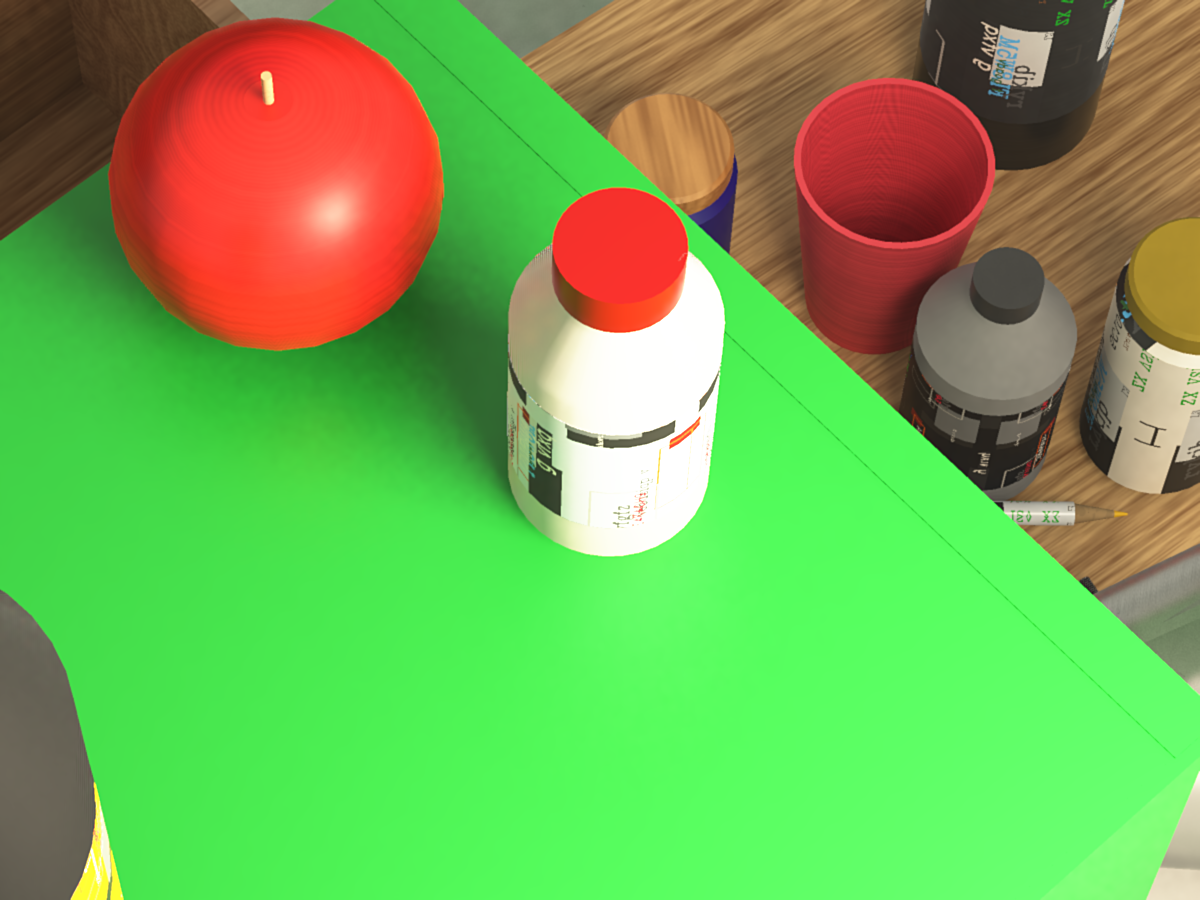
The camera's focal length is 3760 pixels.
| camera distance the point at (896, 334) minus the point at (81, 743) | 1.00 metres |
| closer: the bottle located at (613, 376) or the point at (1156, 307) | the bottle located at (613, 376) |
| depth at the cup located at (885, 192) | 1.70 metres |
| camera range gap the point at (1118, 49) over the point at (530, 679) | 0.90 metres |
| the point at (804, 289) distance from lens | 1.71 metres |
